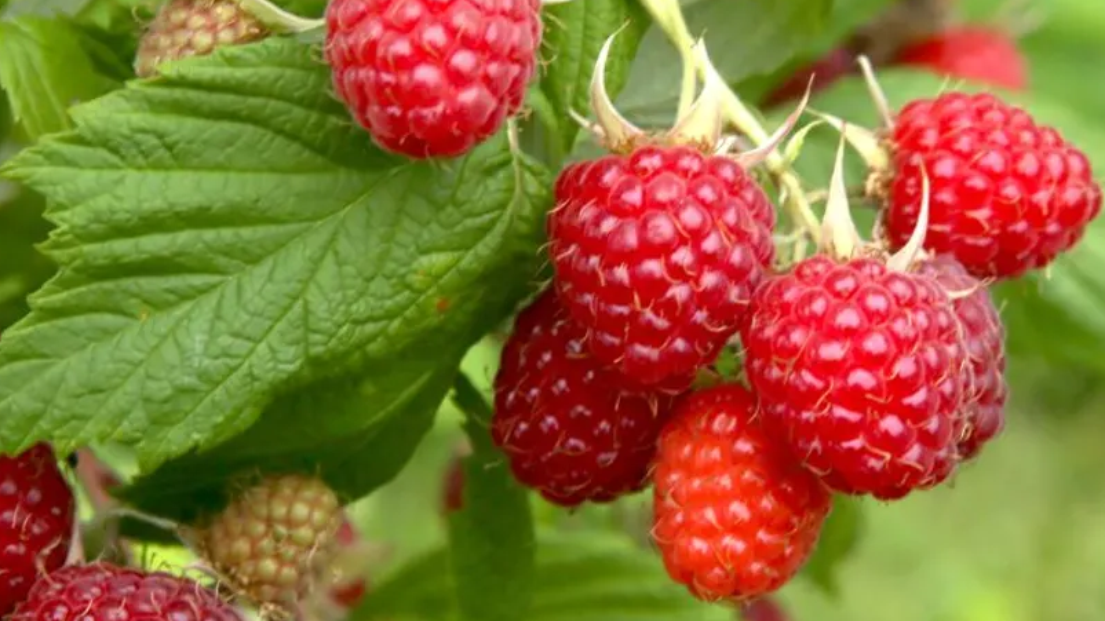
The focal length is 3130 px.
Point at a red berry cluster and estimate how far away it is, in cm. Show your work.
Location: (798, 333)
Edge pixels: (509, 455), (1100, 194)
Size in the image = √((1100 - 509)² + (455 - 194)²) = 646 px
Physical size ≈ 5.4 cm
Distance from the camera = focal length · physical size / size in the image = 3130 · 5.4 / 646 = 26.2 cm
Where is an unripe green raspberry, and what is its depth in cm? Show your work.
Location: (274, 539)
Edge pixels: (221, 577), (335, 495)
Size in the image = √((335 - 221)² + (577 - 495)²) = 140 px
Physical size ≈ 1.2 cm
Distance from the camera = focal length · physical size / size in the image = 3130 · 1.2 / 140 = 26.8 cm
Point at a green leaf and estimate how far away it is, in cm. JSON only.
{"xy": [230, 262], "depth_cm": 26.0}
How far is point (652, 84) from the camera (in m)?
0.290
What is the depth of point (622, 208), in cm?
25.7
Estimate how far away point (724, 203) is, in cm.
25.7
